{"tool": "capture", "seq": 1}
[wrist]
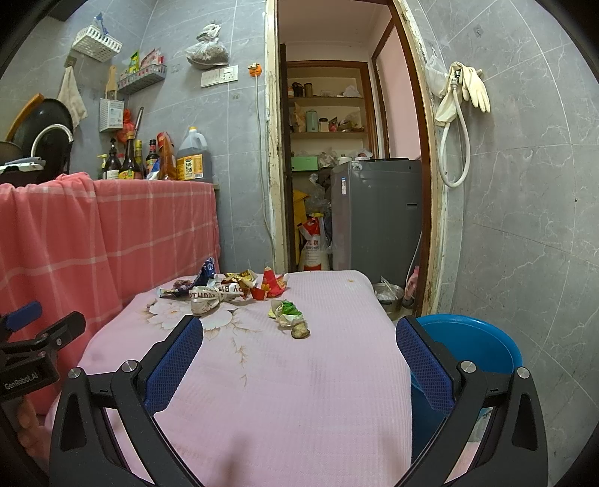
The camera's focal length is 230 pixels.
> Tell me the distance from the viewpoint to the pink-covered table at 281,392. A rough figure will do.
18 centimetres
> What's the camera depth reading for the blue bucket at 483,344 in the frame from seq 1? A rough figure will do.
35 centimetres
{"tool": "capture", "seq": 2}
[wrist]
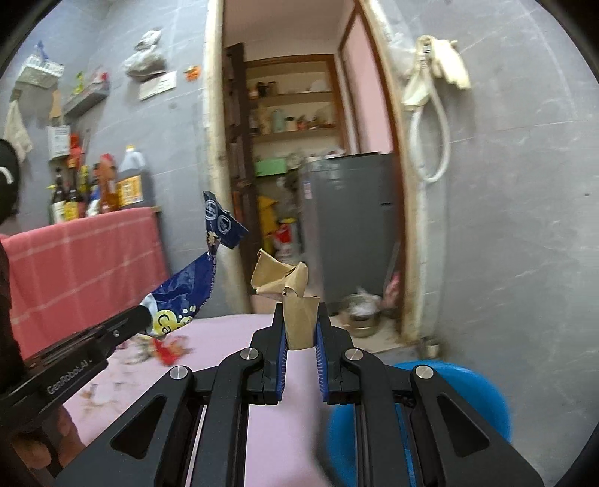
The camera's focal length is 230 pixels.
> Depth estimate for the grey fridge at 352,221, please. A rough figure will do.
116 centimetres
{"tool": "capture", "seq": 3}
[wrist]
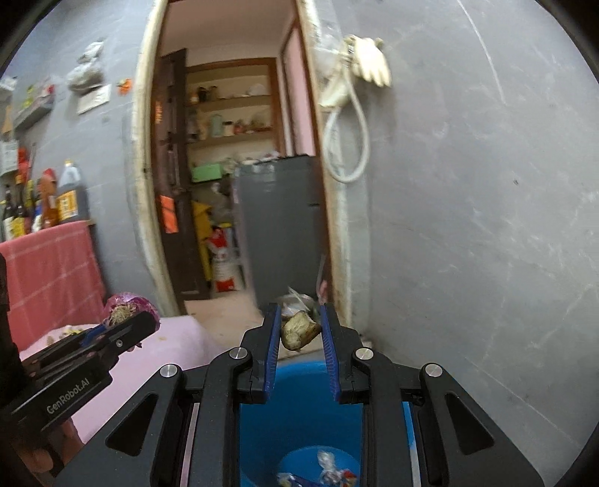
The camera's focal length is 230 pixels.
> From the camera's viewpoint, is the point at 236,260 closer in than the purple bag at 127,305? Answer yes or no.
no
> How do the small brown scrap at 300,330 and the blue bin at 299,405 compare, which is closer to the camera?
the small brown scrap
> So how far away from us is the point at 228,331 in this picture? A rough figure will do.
120 centimetres
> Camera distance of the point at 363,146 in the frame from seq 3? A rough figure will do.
72 centimetres
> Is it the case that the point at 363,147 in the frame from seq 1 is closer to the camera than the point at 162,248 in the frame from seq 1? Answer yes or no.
no
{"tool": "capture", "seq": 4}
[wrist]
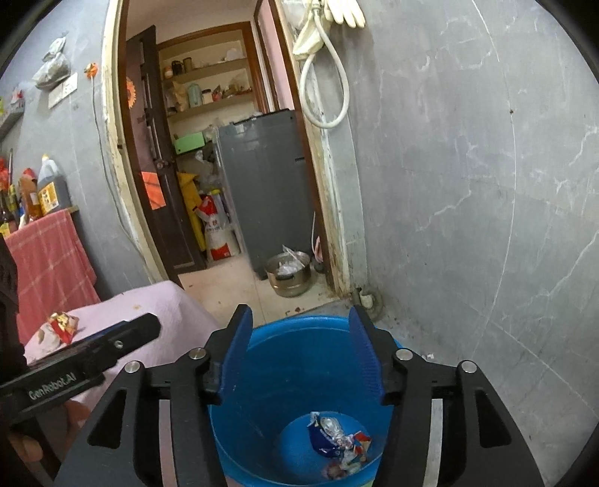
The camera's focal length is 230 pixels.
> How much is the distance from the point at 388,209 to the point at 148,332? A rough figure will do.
73 centimetres
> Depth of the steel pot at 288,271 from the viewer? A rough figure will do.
110 centimetres
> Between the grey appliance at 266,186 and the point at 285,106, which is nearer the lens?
the grey appliance at 266,186
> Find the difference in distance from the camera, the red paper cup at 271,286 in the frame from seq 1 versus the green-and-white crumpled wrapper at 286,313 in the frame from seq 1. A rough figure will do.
8 centimetres
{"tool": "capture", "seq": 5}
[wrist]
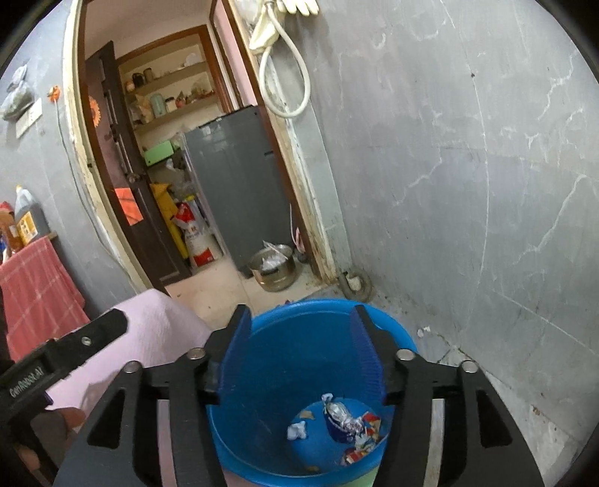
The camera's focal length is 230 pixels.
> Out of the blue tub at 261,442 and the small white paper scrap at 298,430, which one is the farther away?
the small white paper scrap
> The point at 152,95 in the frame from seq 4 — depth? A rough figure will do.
109 centimetres
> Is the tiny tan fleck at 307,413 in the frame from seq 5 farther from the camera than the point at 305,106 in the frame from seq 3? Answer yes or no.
no
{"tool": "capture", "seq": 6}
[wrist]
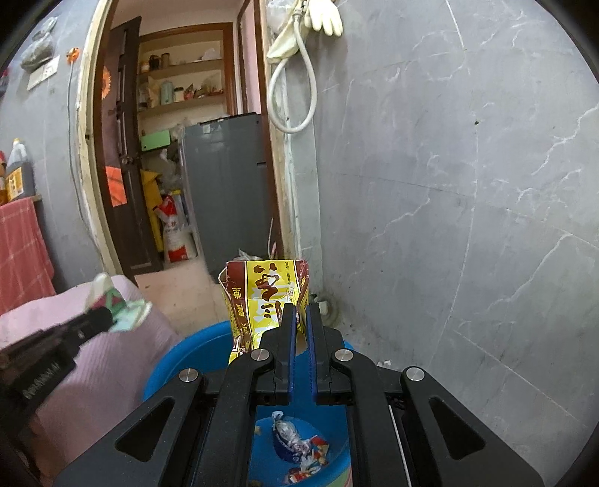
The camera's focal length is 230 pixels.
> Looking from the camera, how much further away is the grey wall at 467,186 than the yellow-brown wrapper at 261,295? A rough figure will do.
20 centimetres
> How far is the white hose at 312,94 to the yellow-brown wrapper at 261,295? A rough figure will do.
73 centimetres
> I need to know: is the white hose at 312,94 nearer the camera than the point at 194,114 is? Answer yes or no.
yes
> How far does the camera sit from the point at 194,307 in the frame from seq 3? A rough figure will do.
150 centimetres
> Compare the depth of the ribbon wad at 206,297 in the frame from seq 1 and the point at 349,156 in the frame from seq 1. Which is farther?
the point at 349,156 in the frame from seq 1
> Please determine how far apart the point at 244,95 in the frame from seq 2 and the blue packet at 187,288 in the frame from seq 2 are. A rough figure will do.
177 centimetres
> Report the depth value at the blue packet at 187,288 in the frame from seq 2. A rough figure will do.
16 centimetres
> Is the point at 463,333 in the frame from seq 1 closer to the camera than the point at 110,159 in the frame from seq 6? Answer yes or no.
yes
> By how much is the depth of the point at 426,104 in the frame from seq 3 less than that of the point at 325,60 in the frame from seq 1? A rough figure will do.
127 centimetres
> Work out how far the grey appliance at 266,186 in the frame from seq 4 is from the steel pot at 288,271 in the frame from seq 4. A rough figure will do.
44 centimetres
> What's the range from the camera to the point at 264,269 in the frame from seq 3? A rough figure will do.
123 centimetres
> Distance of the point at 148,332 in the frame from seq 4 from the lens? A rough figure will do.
12 centimetres
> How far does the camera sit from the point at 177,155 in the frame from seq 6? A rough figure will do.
137 centimetres
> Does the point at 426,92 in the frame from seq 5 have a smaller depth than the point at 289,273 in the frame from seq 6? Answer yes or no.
no
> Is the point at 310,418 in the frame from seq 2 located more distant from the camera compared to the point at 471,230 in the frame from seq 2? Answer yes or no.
no
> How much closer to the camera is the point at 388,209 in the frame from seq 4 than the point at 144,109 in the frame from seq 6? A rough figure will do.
63 centimetres
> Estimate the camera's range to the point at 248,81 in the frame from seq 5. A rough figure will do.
122 centimetres
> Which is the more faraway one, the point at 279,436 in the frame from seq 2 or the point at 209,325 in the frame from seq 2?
the point at 209,325 in the frame from seq 2
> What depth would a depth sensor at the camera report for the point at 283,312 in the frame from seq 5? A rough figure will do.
35 centimetres
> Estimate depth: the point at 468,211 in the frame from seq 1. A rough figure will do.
80 centimetres
